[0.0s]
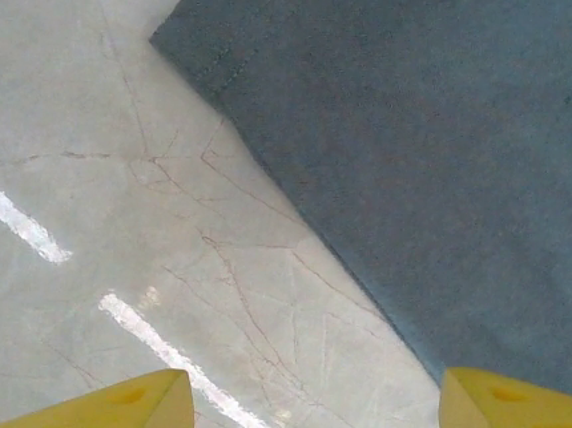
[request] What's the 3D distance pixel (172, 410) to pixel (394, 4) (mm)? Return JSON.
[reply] {"result_mm": 119}
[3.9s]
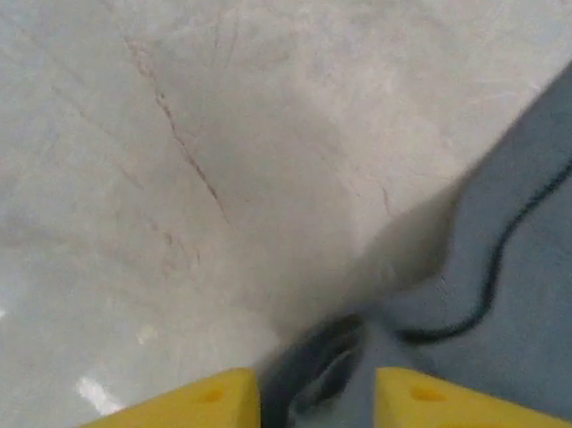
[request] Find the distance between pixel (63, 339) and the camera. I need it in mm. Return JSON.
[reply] {"result_mm": 124}
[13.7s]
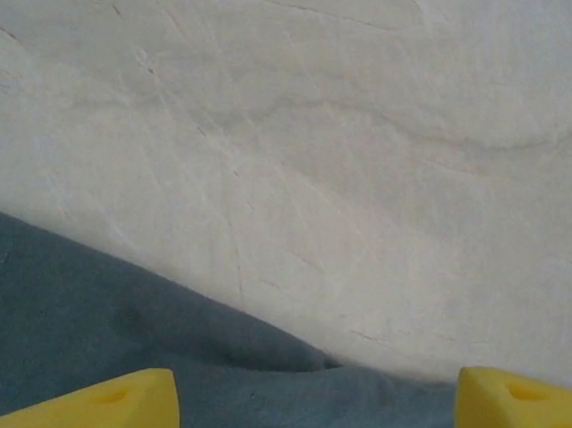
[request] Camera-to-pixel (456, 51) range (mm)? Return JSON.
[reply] {"result_mm": 281}
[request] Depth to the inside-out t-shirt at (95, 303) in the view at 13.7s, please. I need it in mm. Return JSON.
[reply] {"result_mm": 205}
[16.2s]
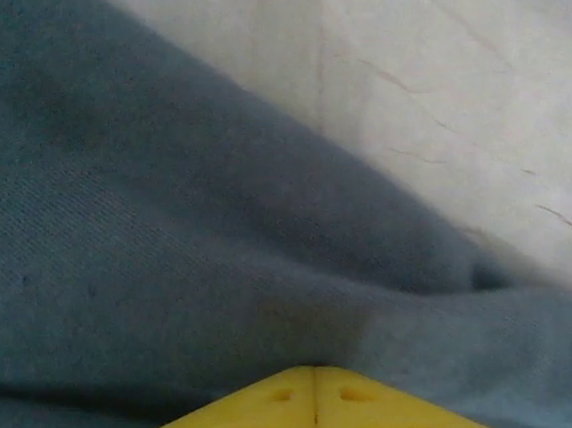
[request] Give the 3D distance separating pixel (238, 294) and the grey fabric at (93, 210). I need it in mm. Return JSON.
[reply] {"result_mm": 28}
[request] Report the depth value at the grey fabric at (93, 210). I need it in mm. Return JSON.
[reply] {"result_mm": 90}
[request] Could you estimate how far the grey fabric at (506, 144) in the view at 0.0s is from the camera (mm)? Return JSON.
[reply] {"result_mm": 160}
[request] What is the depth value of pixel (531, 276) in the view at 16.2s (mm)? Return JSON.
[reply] {"result_mm": 119}
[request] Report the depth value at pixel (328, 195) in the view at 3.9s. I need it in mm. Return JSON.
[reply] {"result_mm": 123}
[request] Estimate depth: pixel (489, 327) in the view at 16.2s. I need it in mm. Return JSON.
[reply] {"result_mm": 99}
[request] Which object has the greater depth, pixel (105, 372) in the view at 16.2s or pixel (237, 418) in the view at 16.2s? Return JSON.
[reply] {"result": "pixel (105, 372) in the view at 16.2s"}
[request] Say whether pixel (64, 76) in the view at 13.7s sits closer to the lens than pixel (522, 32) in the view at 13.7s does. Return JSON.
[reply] {"result": true}
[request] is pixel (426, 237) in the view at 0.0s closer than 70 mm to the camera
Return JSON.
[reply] {"result": false}
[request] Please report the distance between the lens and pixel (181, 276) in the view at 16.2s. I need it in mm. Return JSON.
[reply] {"result_mm": 92}
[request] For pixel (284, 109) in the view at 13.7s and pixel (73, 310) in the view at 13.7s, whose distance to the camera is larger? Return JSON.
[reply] {"result": "pixel (284, 109) in the view at 13.7s"}
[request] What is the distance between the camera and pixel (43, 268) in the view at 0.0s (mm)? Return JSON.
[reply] {"result_mm": 150}
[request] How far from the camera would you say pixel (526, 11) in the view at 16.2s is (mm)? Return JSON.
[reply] {"result_mm": 99}
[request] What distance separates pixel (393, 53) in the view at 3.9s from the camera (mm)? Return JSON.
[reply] {"result_mm": 116}
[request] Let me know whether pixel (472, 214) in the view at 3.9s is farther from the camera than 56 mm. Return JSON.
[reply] {"result": true}
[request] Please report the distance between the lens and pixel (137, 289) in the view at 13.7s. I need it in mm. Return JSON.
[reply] {"result_mm": 211}
